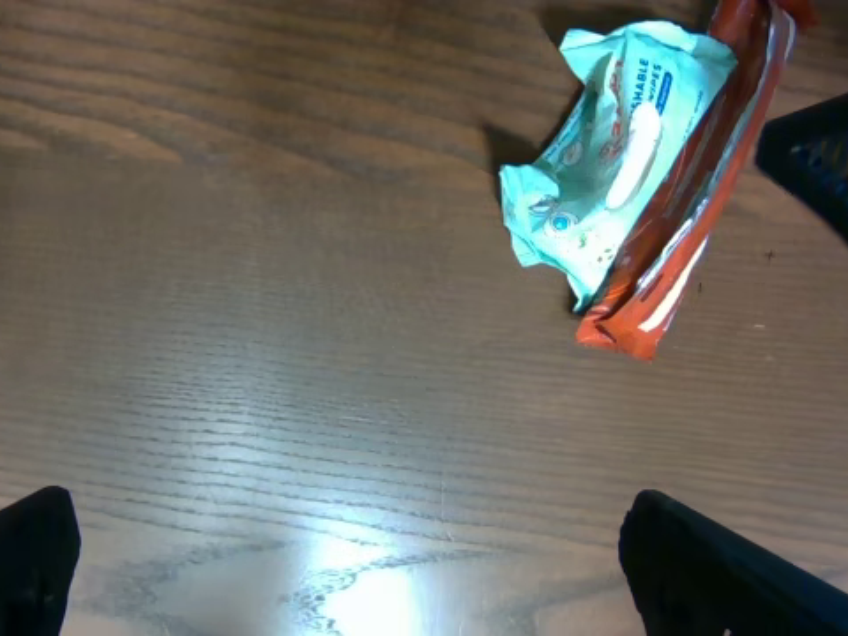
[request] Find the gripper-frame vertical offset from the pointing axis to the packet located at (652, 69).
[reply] 2.4 in up.
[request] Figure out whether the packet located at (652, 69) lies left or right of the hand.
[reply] Right.
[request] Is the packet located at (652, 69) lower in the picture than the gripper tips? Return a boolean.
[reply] False.
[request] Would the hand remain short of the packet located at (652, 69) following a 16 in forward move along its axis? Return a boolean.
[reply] False
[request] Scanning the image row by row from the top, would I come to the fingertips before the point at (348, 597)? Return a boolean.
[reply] True.
